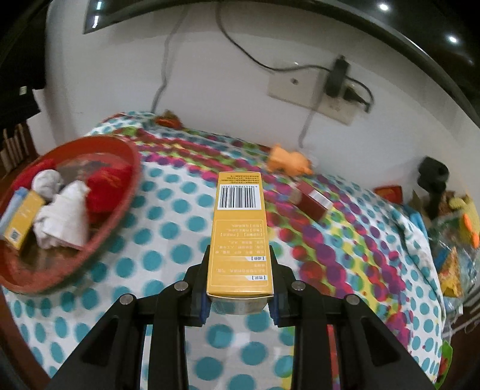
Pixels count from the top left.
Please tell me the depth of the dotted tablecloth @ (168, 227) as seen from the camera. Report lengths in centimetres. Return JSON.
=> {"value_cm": 20.6}
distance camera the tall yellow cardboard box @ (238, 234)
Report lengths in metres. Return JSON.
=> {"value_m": 0.091}
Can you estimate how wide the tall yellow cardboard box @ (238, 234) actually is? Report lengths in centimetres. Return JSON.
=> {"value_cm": 2.8}
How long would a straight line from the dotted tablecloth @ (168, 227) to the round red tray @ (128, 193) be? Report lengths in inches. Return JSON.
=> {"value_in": 2.4}
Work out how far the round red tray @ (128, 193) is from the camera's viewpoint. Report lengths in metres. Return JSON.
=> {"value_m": 0.181}
